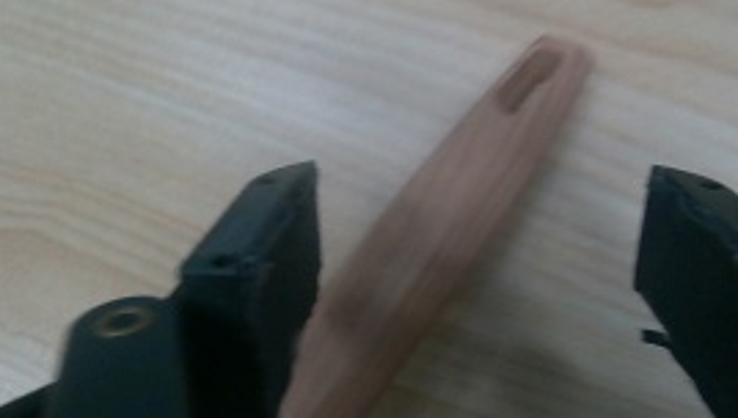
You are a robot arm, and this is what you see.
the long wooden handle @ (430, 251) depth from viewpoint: 134 mm
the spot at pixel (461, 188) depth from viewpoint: 138 mm
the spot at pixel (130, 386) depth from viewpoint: 60 mm
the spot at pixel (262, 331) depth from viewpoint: 73 mm
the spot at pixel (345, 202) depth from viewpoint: 147 mm
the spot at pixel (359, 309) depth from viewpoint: 134 mm
